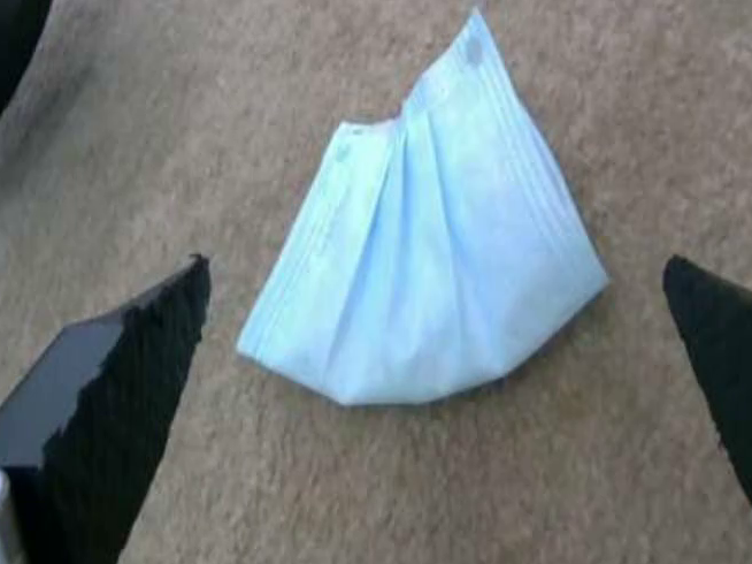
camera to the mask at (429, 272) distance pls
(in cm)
~17.8 centimeters
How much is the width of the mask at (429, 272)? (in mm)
~110 millimeters
